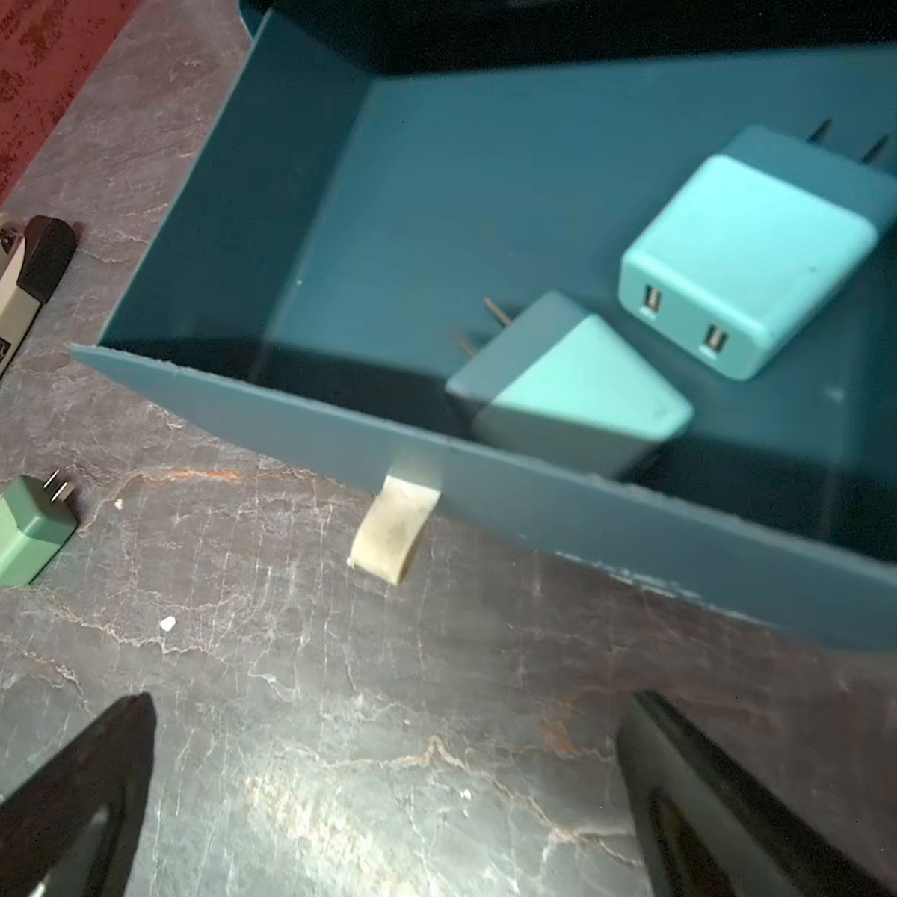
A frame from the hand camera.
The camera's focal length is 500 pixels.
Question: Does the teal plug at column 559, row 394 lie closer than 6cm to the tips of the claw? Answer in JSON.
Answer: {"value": false}

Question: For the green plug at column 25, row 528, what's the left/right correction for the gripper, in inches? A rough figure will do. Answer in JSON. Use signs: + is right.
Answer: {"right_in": -8}

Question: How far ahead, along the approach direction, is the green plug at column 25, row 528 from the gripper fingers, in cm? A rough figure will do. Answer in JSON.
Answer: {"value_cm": 16}

